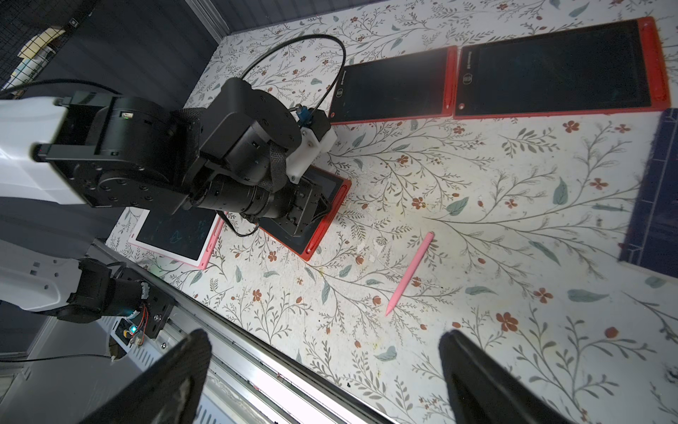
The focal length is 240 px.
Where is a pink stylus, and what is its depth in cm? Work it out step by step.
Location: (420, 253)
Endpoints: (386, 315), (432, 232)
Apparent size = √((432 - 386)² + (315 - 232)²) = 95 px
Real size ≈ 12.1 cm
Distance = focal length × real size / apparent size = 240 × 12.1 / 95 = 30.6 cm
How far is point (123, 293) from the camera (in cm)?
44.6
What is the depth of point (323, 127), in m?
0.295
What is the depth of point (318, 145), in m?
0.293
